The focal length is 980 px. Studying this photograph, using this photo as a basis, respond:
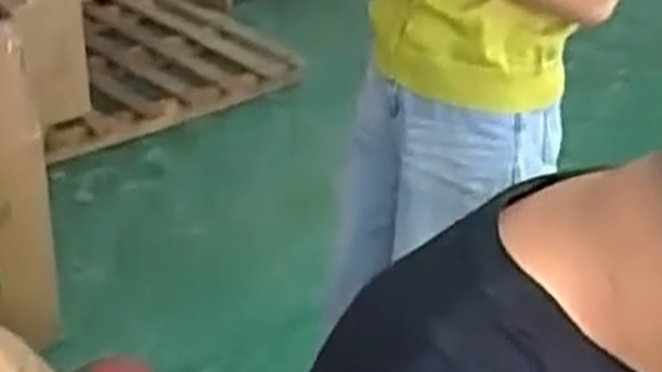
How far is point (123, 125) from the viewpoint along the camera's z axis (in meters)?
2.665

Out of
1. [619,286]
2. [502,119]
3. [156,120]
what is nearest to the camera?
[619,286]

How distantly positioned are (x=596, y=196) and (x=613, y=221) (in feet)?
0.100

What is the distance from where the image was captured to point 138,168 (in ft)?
8.762

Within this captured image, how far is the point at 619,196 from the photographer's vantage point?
0.634 m

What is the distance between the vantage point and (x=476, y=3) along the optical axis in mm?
1274

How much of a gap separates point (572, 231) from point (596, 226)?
15mm

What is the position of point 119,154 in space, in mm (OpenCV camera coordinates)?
(-585, -86, 2701)

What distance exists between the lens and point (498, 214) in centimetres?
68.0

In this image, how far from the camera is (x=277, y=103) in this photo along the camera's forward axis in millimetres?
2838

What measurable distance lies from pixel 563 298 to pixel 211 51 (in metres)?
2.436

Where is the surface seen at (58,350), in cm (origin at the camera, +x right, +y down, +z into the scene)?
(-59.4, 35.7, 209.7)

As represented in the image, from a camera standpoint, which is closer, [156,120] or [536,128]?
[536,128]

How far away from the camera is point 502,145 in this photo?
1.387m

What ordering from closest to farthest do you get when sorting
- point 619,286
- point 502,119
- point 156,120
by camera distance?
point 619,286 → point 502,119 → point 156,120

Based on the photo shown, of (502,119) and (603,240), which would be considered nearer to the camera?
(603,240)

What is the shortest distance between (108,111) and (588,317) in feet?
7.321

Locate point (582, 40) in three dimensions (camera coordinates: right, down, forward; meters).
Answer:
(0.617, -0.354, 2.500)

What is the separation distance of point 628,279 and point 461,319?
3.99 inches

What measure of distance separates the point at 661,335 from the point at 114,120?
2216 mm

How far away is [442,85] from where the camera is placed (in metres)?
1.371

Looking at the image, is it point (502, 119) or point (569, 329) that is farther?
point (502, 119)

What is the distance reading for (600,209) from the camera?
636 millimetres
